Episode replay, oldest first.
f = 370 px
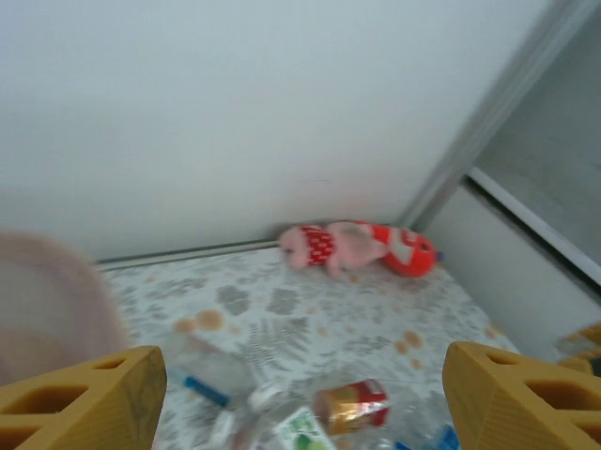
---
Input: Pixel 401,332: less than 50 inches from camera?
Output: yes
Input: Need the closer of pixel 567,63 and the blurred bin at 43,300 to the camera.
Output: That's the blurred bin at 43,300.
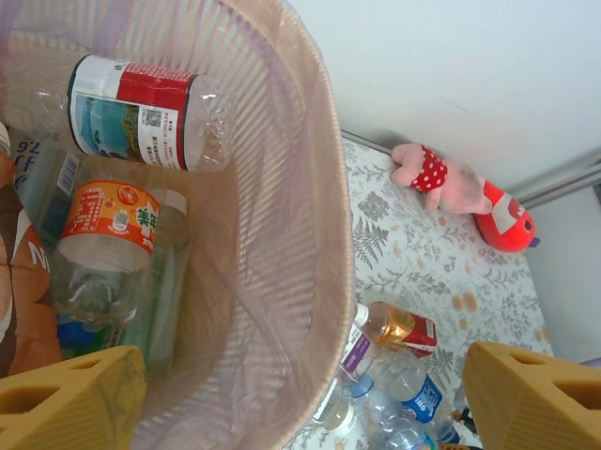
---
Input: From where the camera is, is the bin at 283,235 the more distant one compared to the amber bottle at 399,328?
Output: no
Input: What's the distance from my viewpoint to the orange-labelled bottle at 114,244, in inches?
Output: Close to 8.9 inches.
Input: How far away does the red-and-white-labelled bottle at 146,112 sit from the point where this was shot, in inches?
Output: Maybe 8.2 inches.
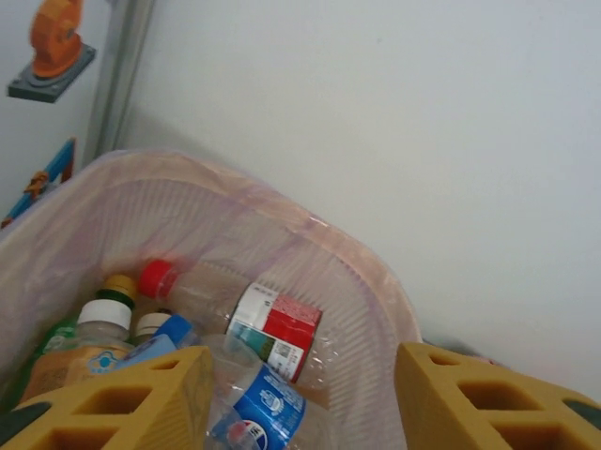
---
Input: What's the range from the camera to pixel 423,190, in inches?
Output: Roughly 21.8 inches.
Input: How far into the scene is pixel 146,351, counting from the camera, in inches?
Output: It's 8.6 inches away.
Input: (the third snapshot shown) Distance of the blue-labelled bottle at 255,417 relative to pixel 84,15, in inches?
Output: About 15.9 inches.
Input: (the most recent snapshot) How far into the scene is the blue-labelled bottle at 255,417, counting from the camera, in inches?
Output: Maybe 9.3 inches.
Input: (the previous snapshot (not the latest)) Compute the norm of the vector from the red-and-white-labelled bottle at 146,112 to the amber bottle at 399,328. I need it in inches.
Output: roughly 16.4 inches
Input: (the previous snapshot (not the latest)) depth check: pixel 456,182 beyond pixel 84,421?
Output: yes
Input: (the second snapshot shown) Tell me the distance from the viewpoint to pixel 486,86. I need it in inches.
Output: Looks like 25.0 inches.
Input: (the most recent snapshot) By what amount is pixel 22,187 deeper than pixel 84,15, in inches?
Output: Something like 2.3 inches.
